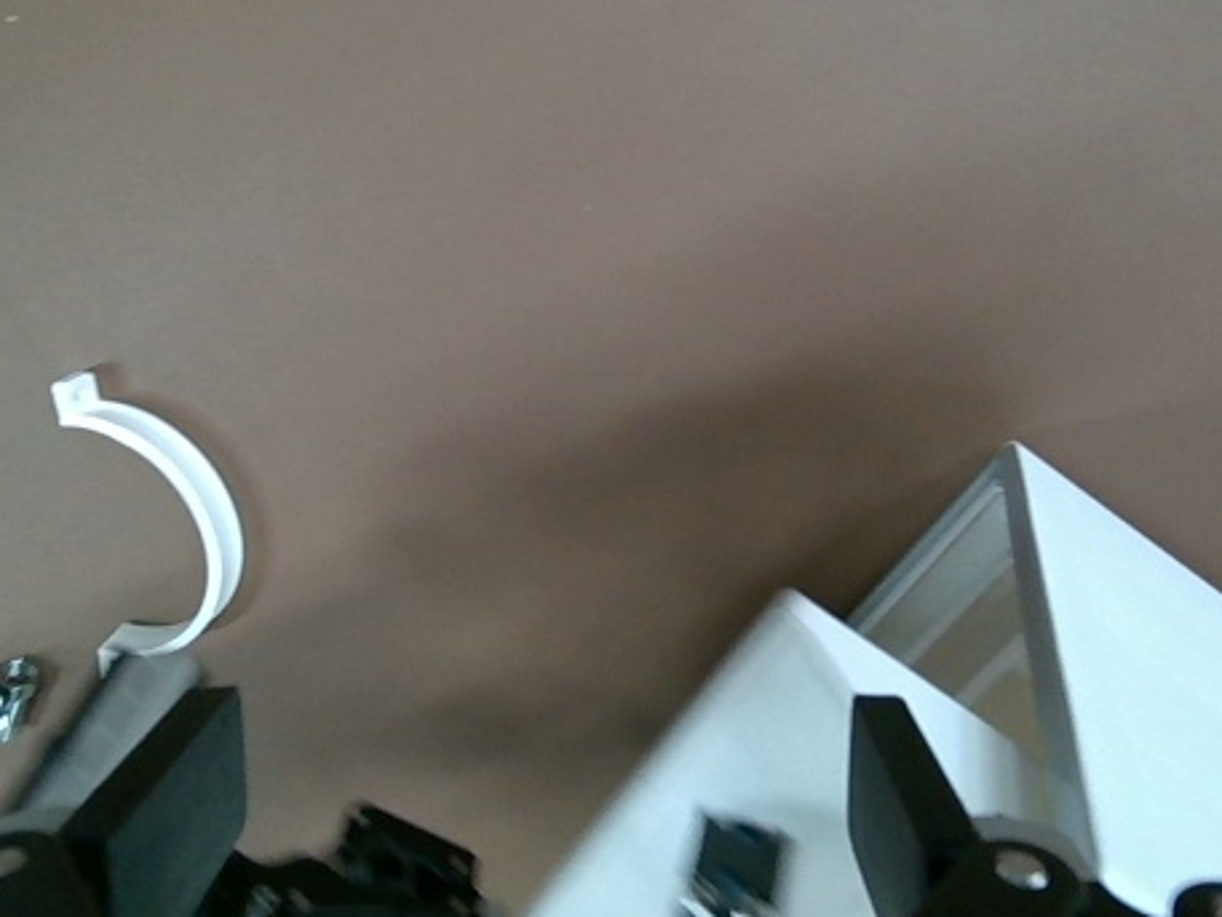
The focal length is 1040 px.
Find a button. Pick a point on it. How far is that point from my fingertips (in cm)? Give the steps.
Where the fingertips would meet: at (556, 720), depth: about 16.4 cm
Button: at (725, 888), depth: about 29.6 cm
Forward = object depth - fingertip depth = 29.6 - 16.4 = 13.2 cm
Right of the fingertips: about 4.0 cm
Down from the fingertips: about 9.7 cm
Distance = sqrt(forward^2 + right^2 + down^2) = sqrt(13.2^2 + 4.0^2 + 9.7^2) = 16.9 cm
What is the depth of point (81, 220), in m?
0.57
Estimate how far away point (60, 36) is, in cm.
53.6
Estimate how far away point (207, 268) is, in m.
0.56
